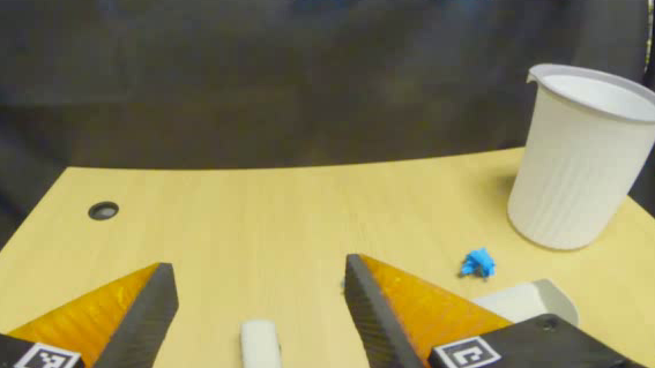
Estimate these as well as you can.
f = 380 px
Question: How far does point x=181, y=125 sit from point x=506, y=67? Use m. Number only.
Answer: 0.593

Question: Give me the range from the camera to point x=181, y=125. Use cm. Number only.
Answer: 54.6

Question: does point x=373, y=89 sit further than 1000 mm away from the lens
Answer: no

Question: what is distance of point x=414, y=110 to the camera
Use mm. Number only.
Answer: 610

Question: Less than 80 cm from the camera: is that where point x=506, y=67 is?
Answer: yes

